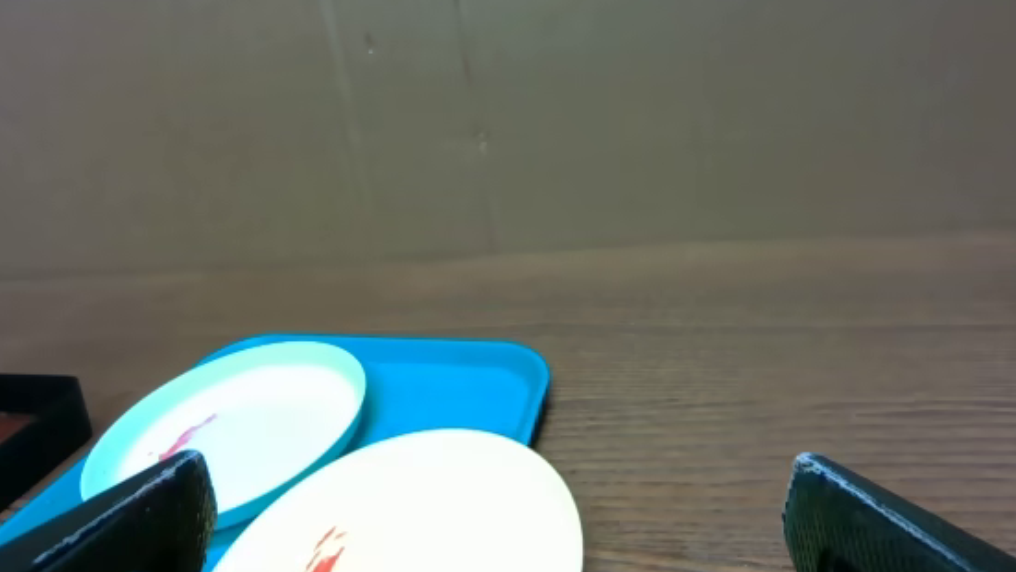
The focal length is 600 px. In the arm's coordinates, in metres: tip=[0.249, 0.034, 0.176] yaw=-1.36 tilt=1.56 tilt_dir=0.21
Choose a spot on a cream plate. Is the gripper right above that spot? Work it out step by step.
Cream plate: pixel (448, 508)
Going straight down, the gripper lands: below the picture
Gap right in the picture: about -0.052 m
Gap up in the picture: about 0.160 m
Picture right, in the arm's axes = (cos(yaw), sin(yaw)) = (cos(-1.36), sin(-1.36)) = (0.209, -0.978)
Picture up, in the arm's axes = (-sin(yaw), cos(yaw)) = (0.978, 0.209)
Move = gap right * picture right + gap up * picture up = -0.052 * (0.209, -0.978) + 0.160 * (0.978, 0.209) = (0.146, 0.084) m
New position = tip + move = (0.249, 0.034) + (0.146, 0.084) = (0.395, 0.118) m
Distance to move = sqrt(0.146^2 + 0.084^2) = 0.168 m
Lined up (within 0.02 m)? 0.168 >= 0.02, so no
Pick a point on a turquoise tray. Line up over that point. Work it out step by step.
Turquoise tray: pixel (467, 379)
Going straight down, the gripper lands: below the picture
Gap right in the picture: about -0.049 m
Gap up in the picture: about 0.290 m
Picture right, in the arm's axes = (cos(yaw), sin(yaw)) = (cos(-1.36), sin(-1.36)) = (0.209, -0.978)
Picture up, in the arm's axes = (-sin(yaw), cos(yaw)) = (0.978, 0.209)
Move = gap right * picture right + gap up * picture up = -0.049 * (0.209, -0.978) + 0.290 * (0.978, 0.209) = (0.273, 0.109) m
New position = tip + move = (0.249, 0.034) + (0.273, 0.109) = (0.522, 0.143) m
Distance to move = sqrt(0.273^2 + 0.109^2) = 0.294 m
Lined up before the move (within 0.02 m)? 0.294 >= 0.02, so no
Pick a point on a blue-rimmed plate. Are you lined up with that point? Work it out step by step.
Blue-rimmed plate: pixel (246, 419)
Going straight down, the gripper lands: below the picture
Gap right in the picture: about -0.214 m
Gap up in the picture: about 0.275 m
Picture right, in the arm's axes = (cos(yaw), sin(yaw)) = (cos(-1.36), sin(-1.36)) = (0.209, -0.978)
Picture up, in the arm's axes = (-sin(yaw), cos(yaw)) = (0.978, 0.209)
Move = gap right * picture right + gap up * picture up = -0.214 * (0.209, -0.978) + 0.275 * (0.978, 0.209) = (0.224, 0.267) m
New position = tip + move = (0.249, 0.034) + (0.224, 0.267) = (0.473, 0.301) m
Distance to move = sqrt(0.224^2 + 0.267^2) = 0.349 m
Lined up (within 0.02 m)? 0.349 >= 0.02, so no
